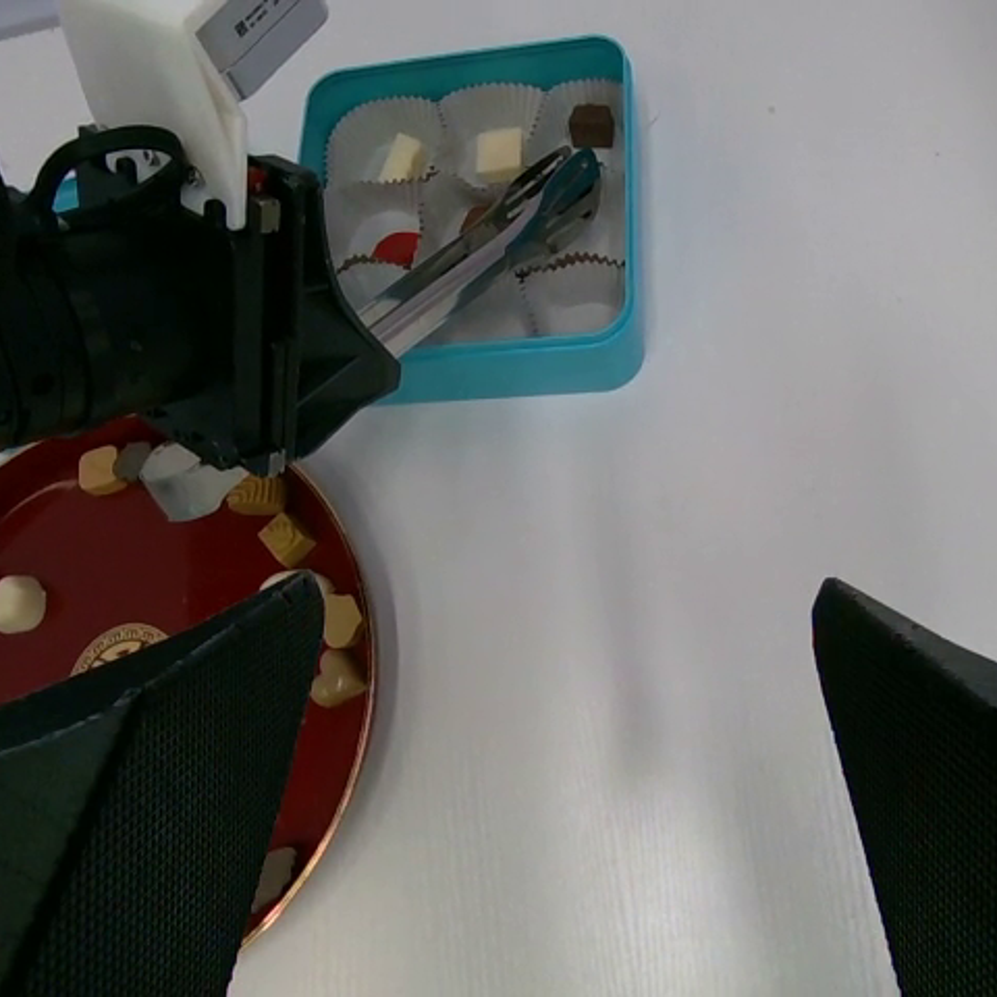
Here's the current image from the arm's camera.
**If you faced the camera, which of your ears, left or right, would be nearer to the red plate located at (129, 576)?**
Right

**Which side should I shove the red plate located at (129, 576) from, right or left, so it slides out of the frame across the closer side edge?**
Right

